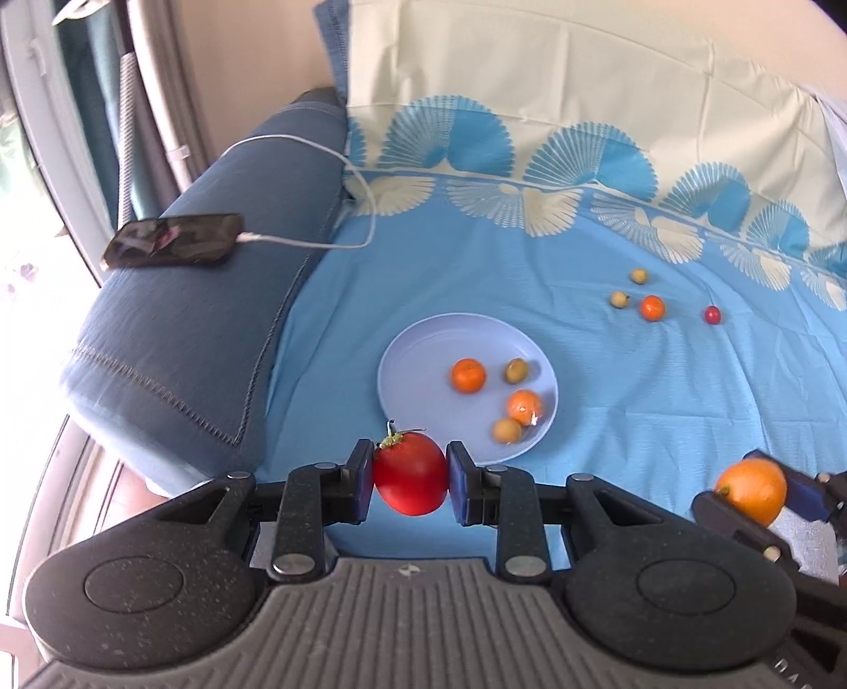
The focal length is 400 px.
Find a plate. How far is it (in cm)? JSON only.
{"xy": [416, 391], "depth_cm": 42.6}
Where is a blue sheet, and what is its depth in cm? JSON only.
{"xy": [660, 405], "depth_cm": 41.6}
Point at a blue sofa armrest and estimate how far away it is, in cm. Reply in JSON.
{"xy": [165, 376], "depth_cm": 28.1}
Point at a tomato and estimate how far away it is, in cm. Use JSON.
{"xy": [410, 467], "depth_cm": 13.3}
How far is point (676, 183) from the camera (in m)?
0.587
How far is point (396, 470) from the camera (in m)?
0.133
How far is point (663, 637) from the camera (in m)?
0.037
